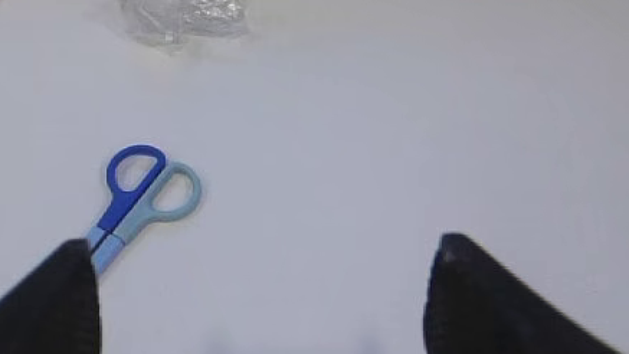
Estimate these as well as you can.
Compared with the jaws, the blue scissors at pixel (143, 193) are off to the left.
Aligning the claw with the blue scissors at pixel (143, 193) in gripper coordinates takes 0.058 metres to the left and 0.123 metres down.
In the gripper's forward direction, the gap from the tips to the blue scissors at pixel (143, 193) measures 0.224 metres.
